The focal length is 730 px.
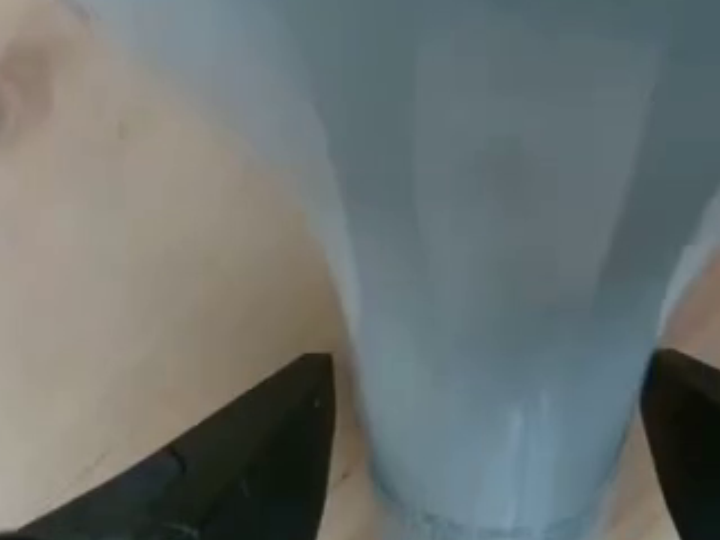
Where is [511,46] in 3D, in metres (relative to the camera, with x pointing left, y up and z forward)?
(-0.017, 0.024, 0.077)

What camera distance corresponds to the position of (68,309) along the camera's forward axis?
112mm

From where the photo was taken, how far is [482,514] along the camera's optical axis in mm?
100

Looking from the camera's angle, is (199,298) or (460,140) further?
(199,298)

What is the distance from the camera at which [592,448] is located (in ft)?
0.330

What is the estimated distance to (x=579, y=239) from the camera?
0.281 feet

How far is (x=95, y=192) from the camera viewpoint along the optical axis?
0.360 ft

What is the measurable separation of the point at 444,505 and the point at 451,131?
0.052 m

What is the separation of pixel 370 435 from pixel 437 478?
0.014 metres

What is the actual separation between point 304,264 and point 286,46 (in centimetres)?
3.7

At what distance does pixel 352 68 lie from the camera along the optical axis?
3.23 inches

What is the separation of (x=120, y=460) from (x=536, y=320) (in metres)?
0.068

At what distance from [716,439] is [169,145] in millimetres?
83

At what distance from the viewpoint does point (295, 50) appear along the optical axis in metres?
0.084

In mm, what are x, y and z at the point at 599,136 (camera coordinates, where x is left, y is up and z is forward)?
(-27, 15, 81)

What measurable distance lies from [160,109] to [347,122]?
0.118 feet

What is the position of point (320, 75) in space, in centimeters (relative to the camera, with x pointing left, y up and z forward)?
(0.4, 2.2, 8.4)

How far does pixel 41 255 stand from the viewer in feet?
0.363

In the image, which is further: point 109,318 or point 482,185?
point 109,318

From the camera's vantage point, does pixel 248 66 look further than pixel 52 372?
No

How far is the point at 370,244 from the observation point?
0.091m
